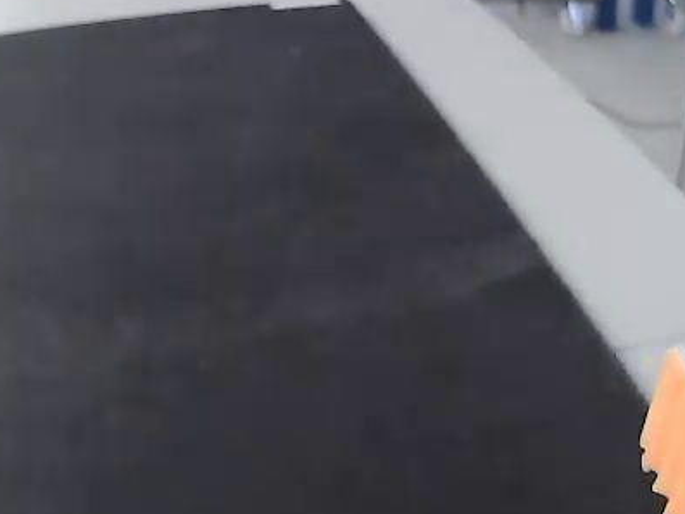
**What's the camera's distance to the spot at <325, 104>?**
Around 66.8 cm.

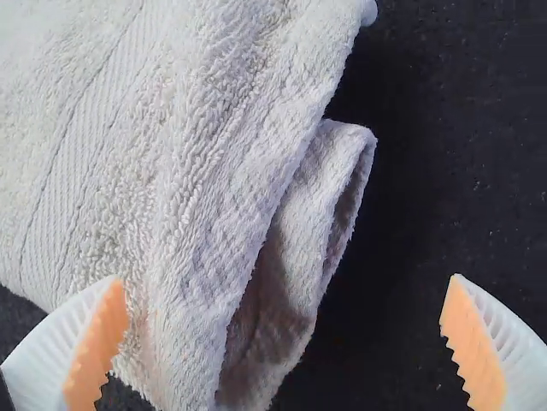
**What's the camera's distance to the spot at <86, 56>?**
Around 14.3 cm.

